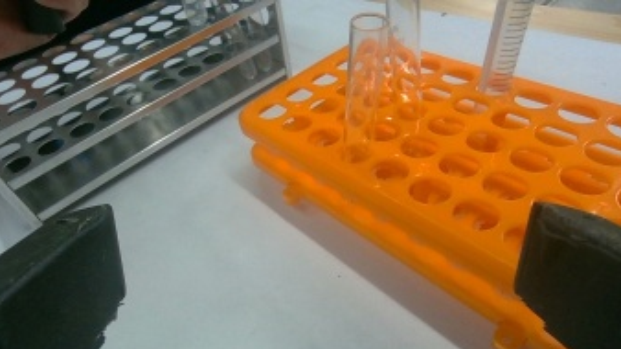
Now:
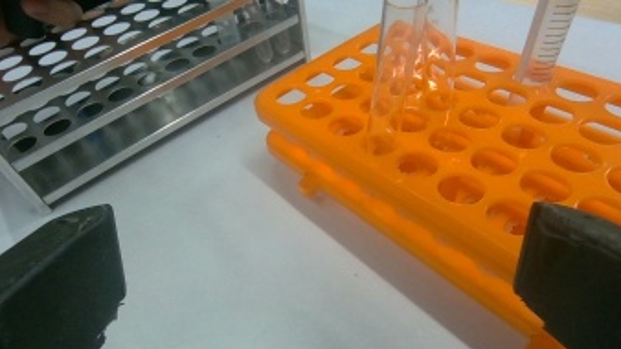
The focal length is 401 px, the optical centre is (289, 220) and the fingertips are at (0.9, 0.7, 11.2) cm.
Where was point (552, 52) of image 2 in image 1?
[509, 64]
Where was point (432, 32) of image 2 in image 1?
[400, 48]
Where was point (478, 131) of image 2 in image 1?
[445, 138]
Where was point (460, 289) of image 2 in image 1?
[436, 285]
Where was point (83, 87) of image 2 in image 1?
[75, 108]
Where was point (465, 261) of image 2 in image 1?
[439, 258]
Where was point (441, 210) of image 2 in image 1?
[414, 211]
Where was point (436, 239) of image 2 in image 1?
[411, 239]
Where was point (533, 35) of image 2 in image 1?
[492, 49]
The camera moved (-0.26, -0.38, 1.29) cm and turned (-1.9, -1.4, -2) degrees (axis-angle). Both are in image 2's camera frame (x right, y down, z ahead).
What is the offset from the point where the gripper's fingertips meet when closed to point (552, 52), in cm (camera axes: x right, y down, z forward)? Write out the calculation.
In image 1: (509, 64)
Lens distortion: small
Without the rotation = (509, 64) rotated by (1.9, 1.4, 2) degrees = (531, 54)
Shift in x = 531 − 552 = -21 px
Pixels from centre = 531 − 289 = 242 px
Depth = (focal length × move right − pixels from centre × move ahead) ÷ shift = (401 × (-0.26) − 242 × 1.29) ÷ (-21) = (-104.26 − 312.18) ÷ (-21) = -416.44 ÷ (-21) = 19.8 cm
Right of the camera ≈ 13.1 cm
Down from the camera ≈ -8.4 cm
Offset = (right, down, depth) − fingertips = (13.1, -8.4, 19.8) − (0.9, 0.7, 11.2) = (12.2, -9.1, 8.6) cm
Would closing now pinch that exact spot? no
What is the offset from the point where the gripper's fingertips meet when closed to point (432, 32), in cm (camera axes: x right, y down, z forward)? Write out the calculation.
In image 1: (400, 48)
Lens distortion: small, but the shift is too small to rely on once the turn is undone
Estimated depth ≈ 17.7 cm
Right of the camera = (x − centre x) × depth ÷ focal length = (432 − 289) × 17.7 ÷ 401 = 6.3 cm
Down from the camera = (y − centre y) × depth ÷ focal length = (32 − 220) × 17.7 ÷ 401 = -8.3 cm
Offset = (right, down, depth) − fingertips = (6.3, -8.3, 17.7) − (0.9, 0.7, 11.2) = (5.4, -9.0, 6.5) cm
Would closing now pinch that exact spot? no
